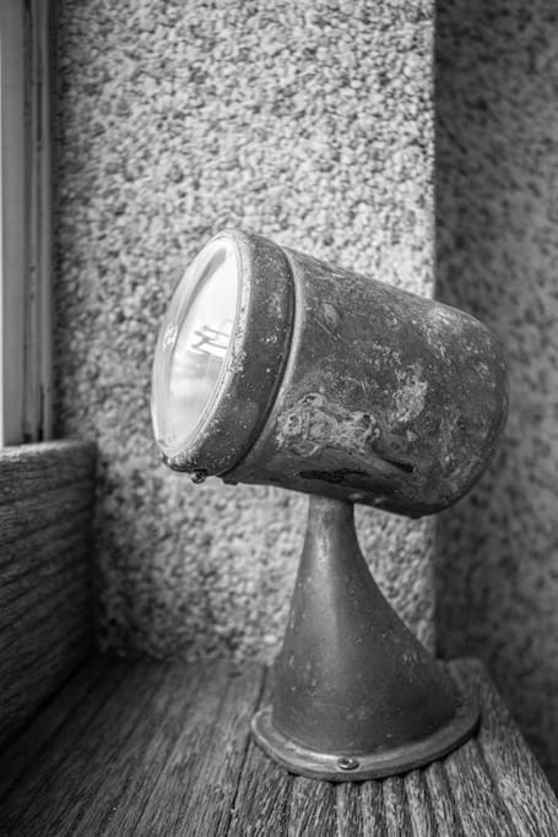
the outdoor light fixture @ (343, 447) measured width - 208 millimetres
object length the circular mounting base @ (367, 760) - 135 millimetres
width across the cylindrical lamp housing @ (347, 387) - 137 millimetres
